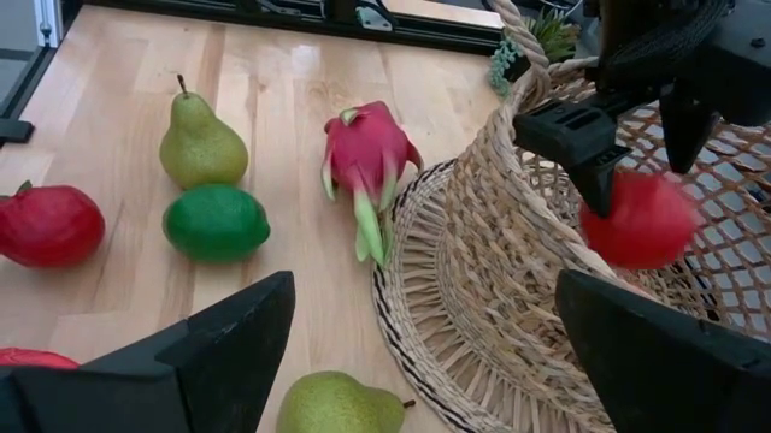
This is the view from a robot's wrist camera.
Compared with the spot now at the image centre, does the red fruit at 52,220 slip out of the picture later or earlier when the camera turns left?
later
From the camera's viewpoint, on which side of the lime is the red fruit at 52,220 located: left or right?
left
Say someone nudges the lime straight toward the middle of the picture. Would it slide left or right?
right
